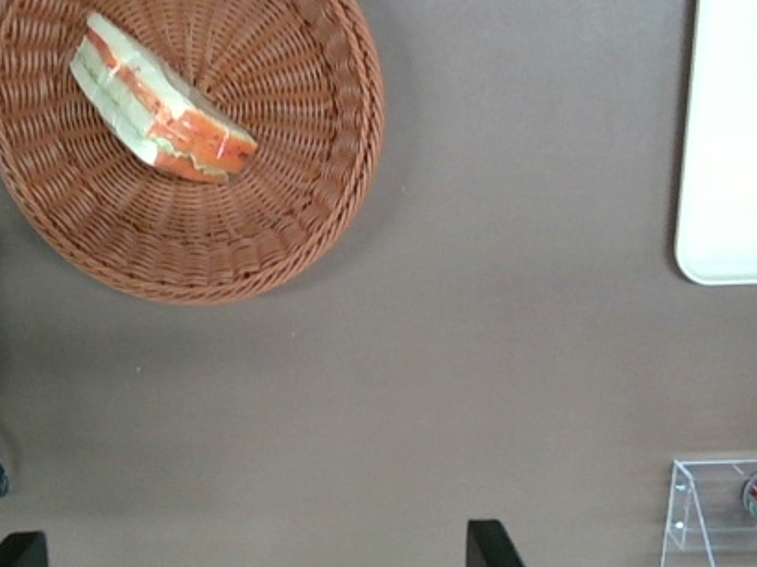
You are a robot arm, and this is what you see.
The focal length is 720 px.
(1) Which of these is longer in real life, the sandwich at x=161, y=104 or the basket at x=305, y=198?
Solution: the basket
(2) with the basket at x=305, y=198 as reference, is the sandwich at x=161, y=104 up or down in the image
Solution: up
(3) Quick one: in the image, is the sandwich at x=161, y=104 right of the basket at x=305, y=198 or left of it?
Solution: left
